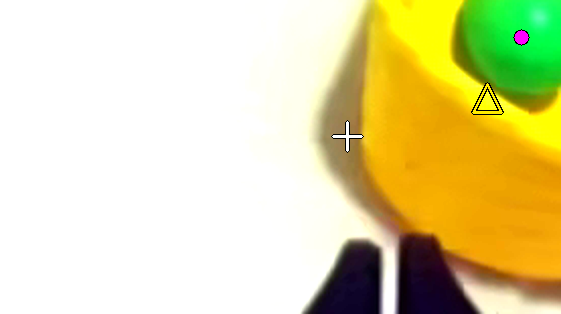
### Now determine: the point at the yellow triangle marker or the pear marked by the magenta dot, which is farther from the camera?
The pear marked by the magenta dot sits farther back.

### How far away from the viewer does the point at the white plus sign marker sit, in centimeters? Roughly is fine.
Roughly 35 centimetres.

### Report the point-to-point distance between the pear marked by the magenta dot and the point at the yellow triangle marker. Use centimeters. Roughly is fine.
I get 12 centimetres.

